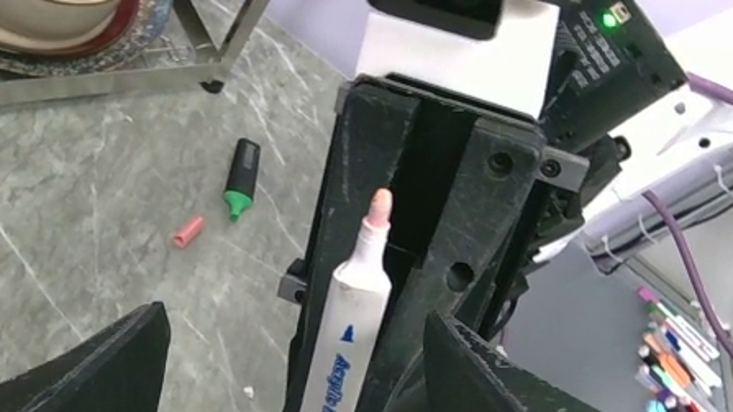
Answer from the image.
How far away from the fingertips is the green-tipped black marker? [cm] Roughly 44.3 centimeters.
